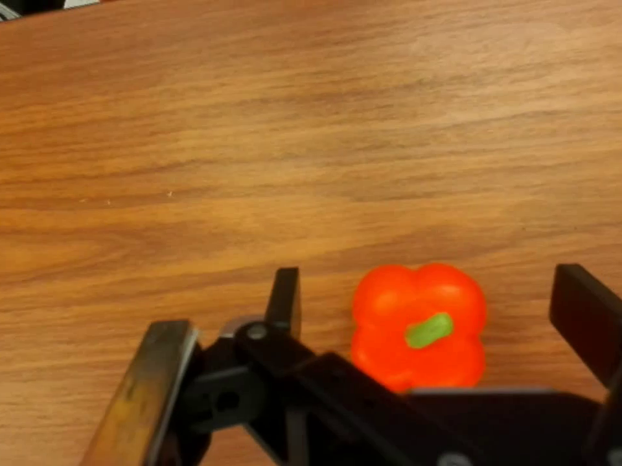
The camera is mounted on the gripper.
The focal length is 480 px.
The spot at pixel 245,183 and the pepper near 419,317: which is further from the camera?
The more distant is the spot at pixel 245,183.

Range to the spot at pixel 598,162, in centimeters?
Roughly 19.4 centimeters from the viewpoint.

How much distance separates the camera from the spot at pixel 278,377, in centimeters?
The spot at pixel 278,377 sits about 9.6 centimeters away.

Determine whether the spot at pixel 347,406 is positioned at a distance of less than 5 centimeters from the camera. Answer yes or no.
no

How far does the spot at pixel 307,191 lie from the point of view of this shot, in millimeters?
It's roughly 224 millimeters from the lens.

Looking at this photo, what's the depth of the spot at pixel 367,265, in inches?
About 8.5 inches from the camera.

